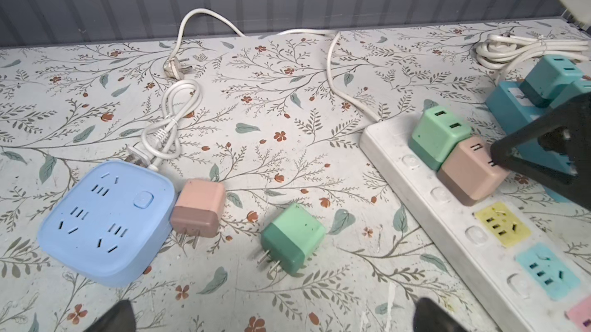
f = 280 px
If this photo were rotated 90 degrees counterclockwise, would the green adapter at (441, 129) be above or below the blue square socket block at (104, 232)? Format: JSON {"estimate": "above"}
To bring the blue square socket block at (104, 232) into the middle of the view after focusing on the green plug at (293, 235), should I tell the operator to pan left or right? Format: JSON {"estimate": "left"}
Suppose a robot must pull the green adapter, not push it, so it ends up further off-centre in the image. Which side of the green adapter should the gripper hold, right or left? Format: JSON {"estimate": "right"}
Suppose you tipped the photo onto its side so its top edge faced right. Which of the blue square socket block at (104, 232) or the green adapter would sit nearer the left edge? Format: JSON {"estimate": "the blue square socket block"}
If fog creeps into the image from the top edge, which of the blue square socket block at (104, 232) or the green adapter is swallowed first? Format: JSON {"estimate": "the green adapter"}
